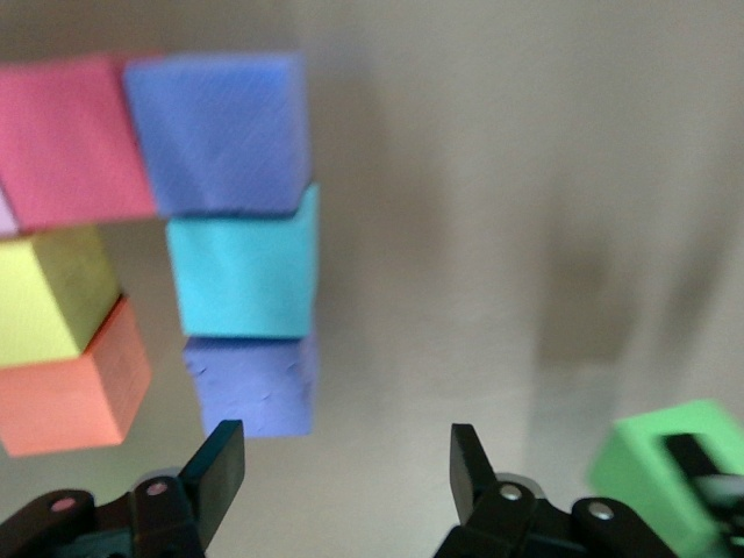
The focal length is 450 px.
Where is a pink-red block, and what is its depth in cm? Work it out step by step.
Pixel: (71, 162)
Edge pixels: (62, 61), (81, 224)
Size in pixels = sqrt((81 - 62)^2 + (224 - 61)^2) = 164 px
True size ≈ 6.2 cm
Distance from the camera = focal length * true size / size in pixels = 450 * 6.2 / 164 = 17.0 cm
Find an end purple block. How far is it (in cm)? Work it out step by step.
Pixel: (259, 383)
Edge pixels: (196, 388), (315, 384)
Size in pixels = sqrt((315 - 196)^2 + (388 - 384)^2) = 119 px
True size ≈ 6.2 cm
Distance from the camera = focal length * true size / size in pixels = 450 * 6.2 / 119 = 23.4 cm
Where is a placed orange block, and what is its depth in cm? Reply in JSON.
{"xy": [76, 403], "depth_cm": 23.4}
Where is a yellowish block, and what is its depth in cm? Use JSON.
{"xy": [58, 279], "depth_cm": 20.8}
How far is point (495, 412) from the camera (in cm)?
32.9
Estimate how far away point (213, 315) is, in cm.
21.4
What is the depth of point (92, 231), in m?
0.245
